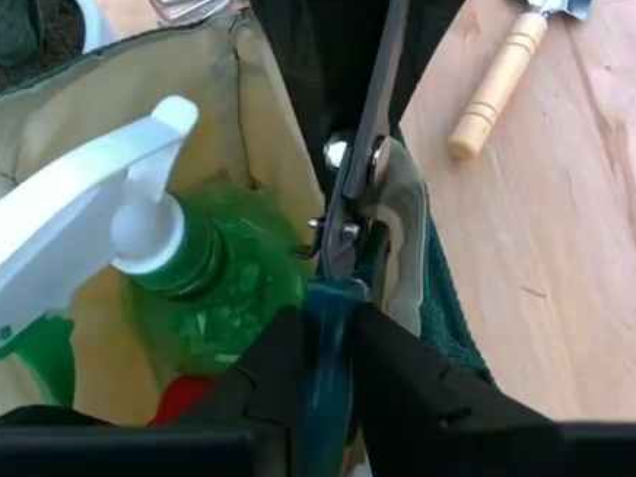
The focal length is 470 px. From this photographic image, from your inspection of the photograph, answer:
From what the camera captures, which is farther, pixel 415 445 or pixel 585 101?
pixel 585 101

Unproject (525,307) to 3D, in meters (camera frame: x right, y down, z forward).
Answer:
(0.104, 0.035, 0.247)

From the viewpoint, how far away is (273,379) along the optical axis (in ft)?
0.228

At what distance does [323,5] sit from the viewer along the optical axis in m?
0.105

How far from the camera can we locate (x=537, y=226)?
0.257 meters

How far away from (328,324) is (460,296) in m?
0.164

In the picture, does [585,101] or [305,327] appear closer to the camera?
[305,327]

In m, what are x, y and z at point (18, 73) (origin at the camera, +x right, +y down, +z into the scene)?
(-0.145, -0.080, 0.216)

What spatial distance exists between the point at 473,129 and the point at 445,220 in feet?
0.168

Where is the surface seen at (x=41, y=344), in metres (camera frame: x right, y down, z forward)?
(-0.075, 0.029, 0.121)

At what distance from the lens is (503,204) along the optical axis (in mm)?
261

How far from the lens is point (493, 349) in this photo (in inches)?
9.53

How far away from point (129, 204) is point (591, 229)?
23.2 cm

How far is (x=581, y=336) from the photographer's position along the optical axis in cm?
24.2

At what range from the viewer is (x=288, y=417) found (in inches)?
2.43

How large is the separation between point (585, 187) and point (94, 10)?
266mm

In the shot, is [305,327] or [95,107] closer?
[305,327]

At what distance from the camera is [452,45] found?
288 millimetres

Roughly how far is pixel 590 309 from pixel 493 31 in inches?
6.59

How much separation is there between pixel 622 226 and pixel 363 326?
0.219 metres

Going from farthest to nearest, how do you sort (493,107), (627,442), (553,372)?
(493,107) > (553,372) > (627,442)

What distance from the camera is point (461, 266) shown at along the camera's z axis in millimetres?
253

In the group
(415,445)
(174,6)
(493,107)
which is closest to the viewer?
(415,445)
